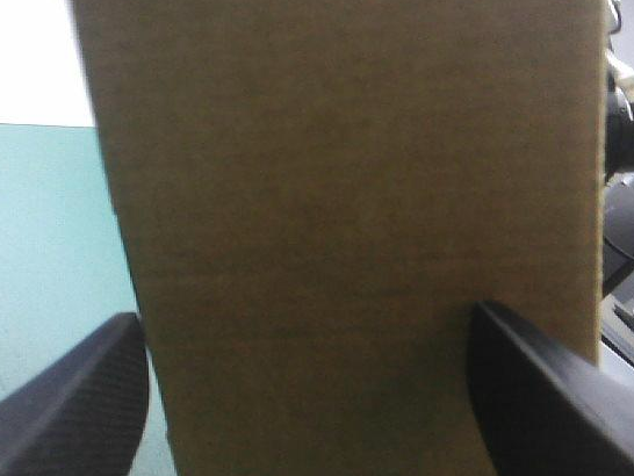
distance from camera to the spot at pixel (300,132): 109 mm
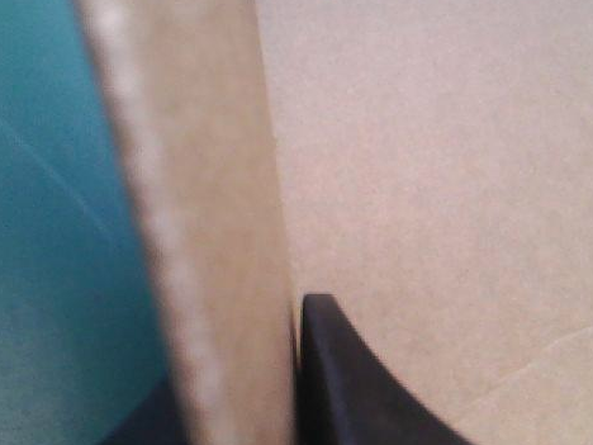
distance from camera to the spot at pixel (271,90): 224 mm
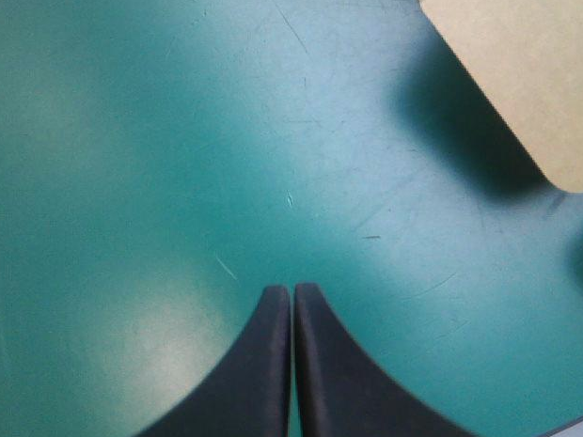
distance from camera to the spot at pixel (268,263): 266 mm
